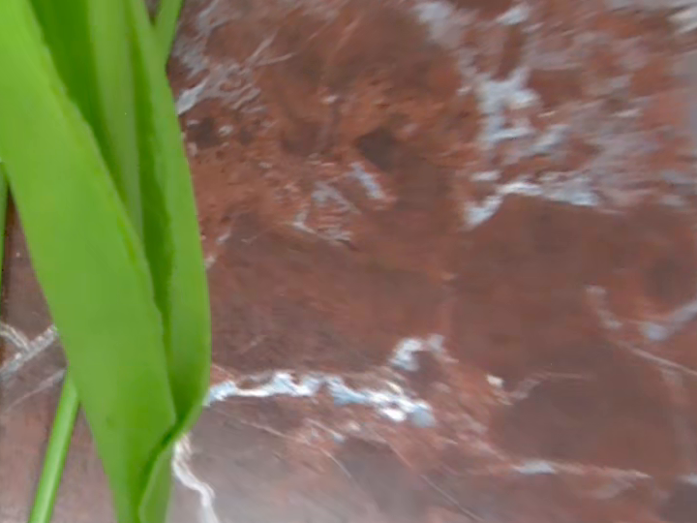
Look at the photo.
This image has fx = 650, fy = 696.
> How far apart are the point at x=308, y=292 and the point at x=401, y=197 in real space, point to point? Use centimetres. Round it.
3 cm
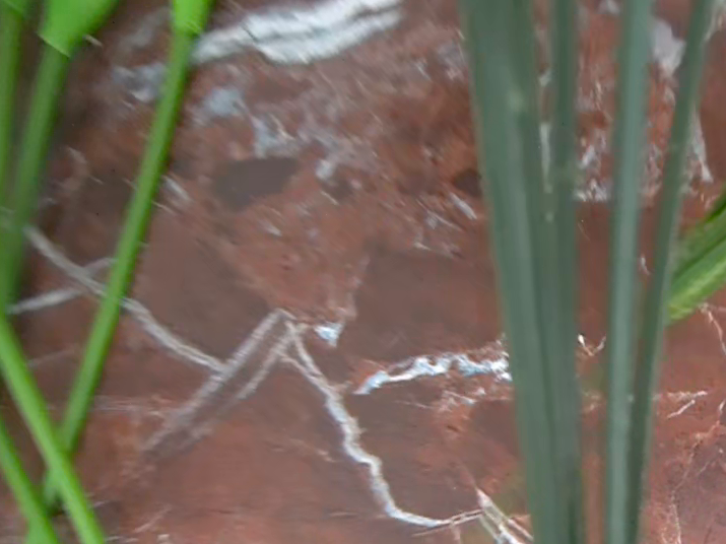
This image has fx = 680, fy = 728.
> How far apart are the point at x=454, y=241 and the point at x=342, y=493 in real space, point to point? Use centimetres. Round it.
8 cm
